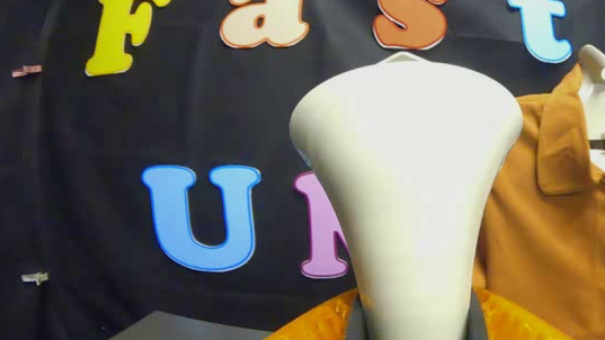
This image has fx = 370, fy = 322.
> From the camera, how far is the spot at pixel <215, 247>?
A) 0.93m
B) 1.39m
A)
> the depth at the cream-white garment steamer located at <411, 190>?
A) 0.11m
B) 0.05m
A)
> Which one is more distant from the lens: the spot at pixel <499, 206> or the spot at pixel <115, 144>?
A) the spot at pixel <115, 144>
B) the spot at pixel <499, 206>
A)
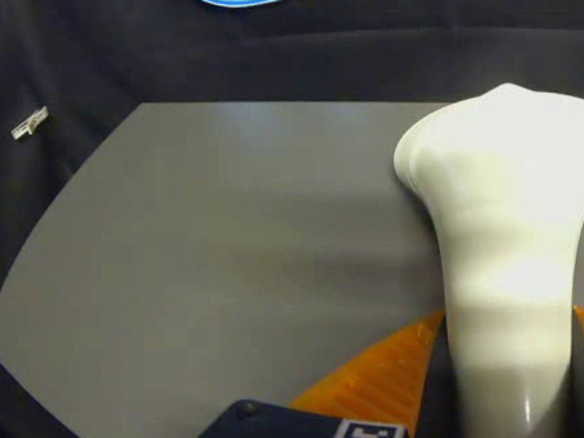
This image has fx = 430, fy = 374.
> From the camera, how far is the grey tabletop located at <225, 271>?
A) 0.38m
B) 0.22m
B)
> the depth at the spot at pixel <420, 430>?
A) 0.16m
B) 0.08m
B)
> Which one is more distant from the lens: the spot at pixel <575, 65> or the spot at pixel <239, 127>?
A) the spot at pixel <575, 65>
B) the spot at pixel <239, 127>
A)
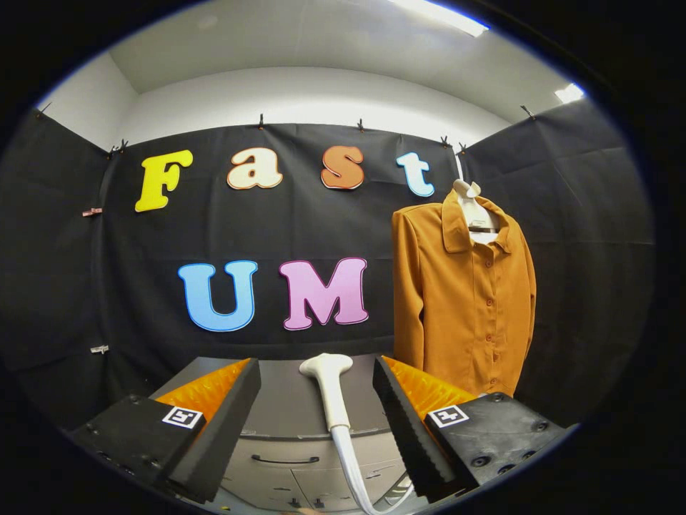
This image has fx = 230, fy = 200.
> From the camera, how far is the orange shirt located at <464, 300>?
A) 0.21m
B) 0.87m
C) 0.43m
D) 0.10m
C)
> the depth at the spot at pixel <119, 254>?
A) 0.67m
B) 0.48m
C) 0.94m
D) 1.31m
A)
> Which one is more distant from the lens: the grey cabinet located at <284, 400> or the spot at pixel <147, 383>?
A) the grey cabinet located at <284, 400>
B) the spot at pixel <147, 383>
B)
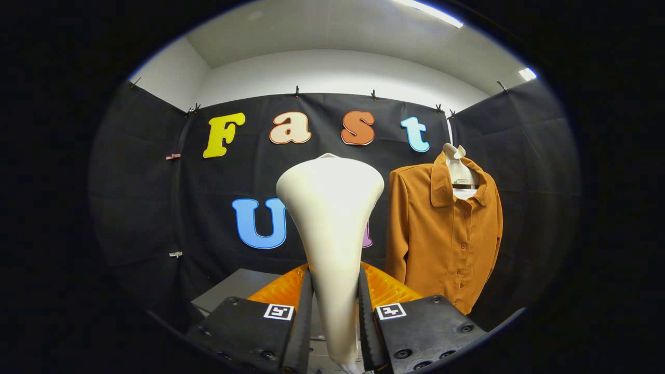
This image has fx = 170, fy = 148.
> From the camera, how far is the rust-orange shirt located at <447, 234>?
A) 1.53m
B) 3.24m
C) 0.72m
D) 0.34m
D)
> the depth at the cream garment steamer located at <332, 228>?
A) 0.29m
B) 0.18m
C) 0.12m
C)
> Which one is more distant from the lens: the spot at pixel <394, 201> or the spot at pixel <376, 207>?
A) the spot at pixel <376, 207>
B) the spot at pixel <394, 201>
A)
